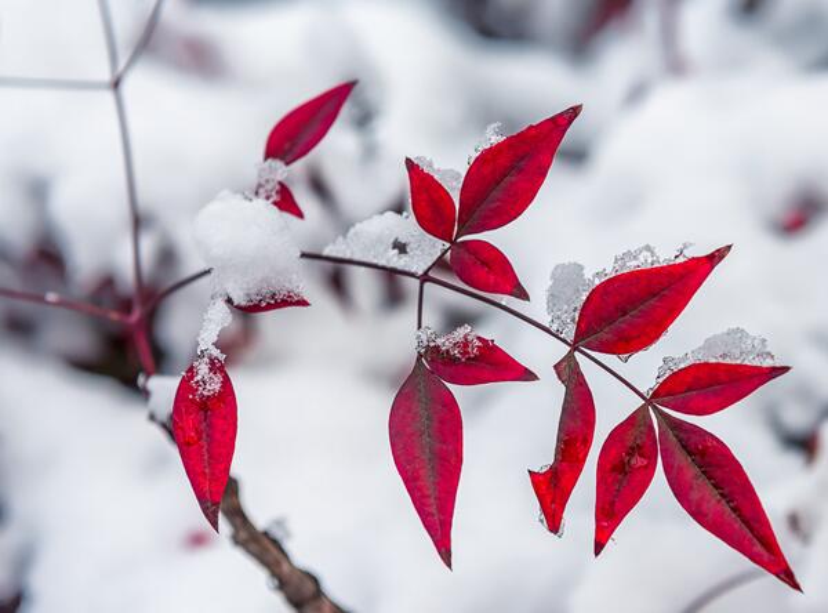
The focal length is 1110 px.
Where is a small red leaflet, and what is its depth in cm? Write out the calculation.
Pixel: (427, 452)
Opposite edges: (418, 358), (446, 565)
Size in the image = sqrt((446 - 418)**2 + (565 - 358)**2) = 209 px
Real size ~ 4.3 cm
Distance = focal length * real size / size in the image = 1110 * 4.3 / 209 = 22.8 cm
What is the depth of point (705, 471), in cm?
22.8
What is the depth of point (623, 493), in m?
0.232
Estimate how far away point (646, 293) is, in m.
0.230
